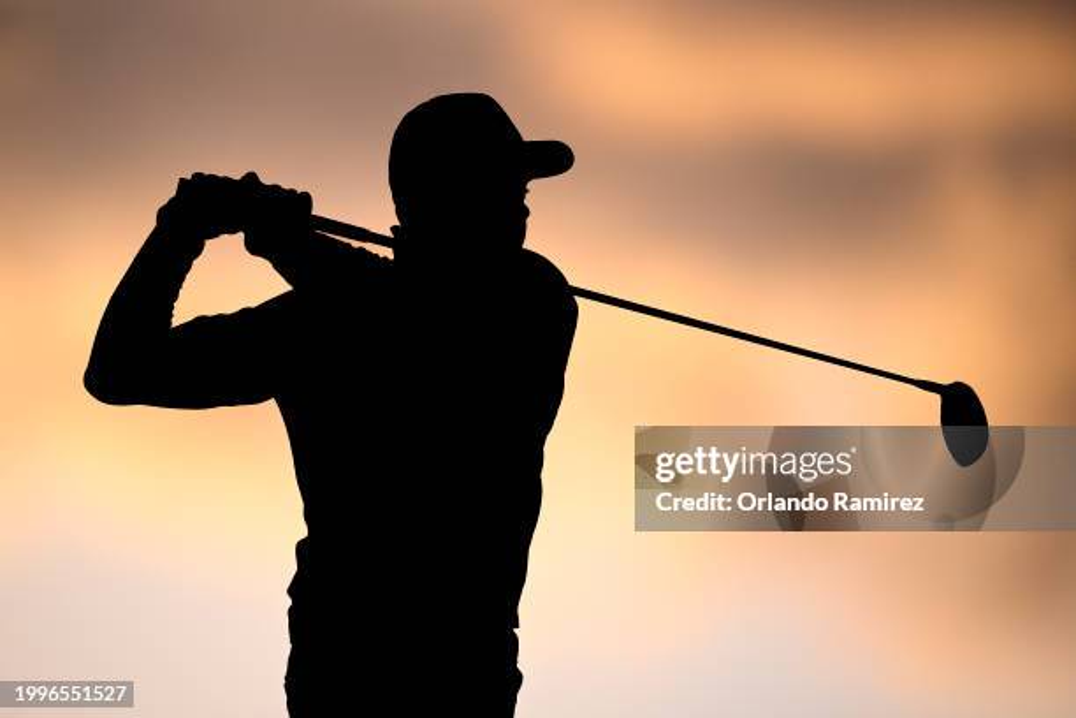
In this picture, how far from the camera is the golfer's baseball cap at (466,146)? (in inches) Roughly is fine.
~106 in

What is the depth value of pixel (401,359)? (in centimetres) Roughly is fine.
~278 cm

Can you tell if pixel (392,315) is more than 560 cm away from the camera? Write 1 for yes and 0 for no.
0

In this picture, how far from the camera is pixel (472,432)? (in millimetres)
~2809 mm

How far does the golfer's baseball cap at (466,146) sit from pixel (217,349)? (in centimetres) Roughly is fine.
~43 cm

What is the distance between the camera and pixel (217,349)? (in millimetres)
~2631 mm

